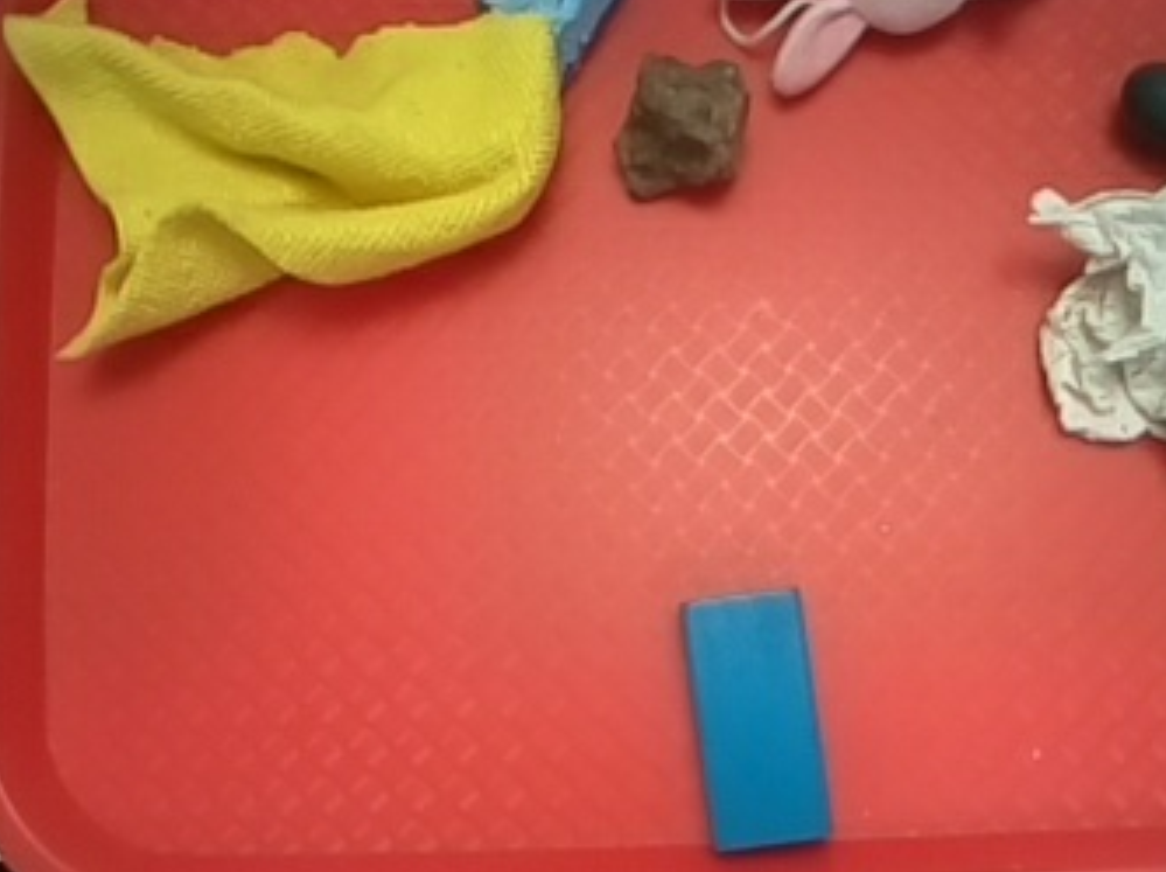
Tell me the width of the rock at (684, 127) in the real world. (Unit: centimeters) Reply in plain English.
The rock at (684, 127) has a width of 3cm.
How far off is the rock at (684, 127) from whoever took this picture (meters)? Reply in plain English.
In camera coordinates, the rock at (684, 127) has a depth of 0.28m.
